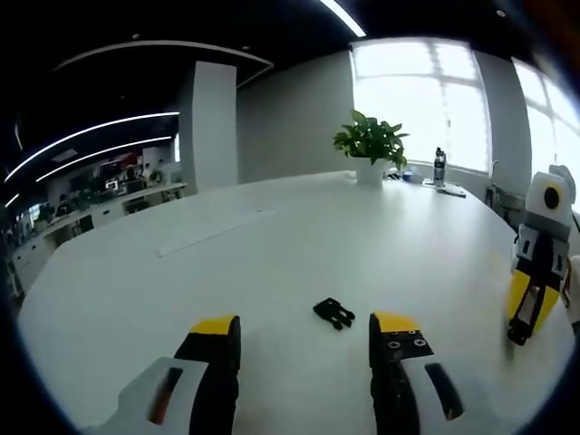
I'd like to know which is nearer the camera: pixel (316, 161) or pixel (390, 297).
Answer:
Pixel (390, 297)
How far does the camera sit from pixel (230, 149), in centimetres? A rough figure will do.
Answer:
258 cm
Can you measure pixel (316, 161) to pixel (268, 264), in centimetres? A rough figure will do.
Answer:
259 cm
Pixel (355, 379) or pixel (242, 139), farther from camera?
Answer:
Pixel (242, 139)
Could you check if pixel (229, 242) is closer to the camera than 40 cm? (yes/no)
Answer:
Yes
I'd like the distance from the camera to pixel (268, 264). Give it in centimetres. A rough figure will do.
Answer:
23 cm
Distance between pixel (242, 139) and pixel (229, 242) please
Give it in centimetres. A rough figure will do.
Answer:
373 cm
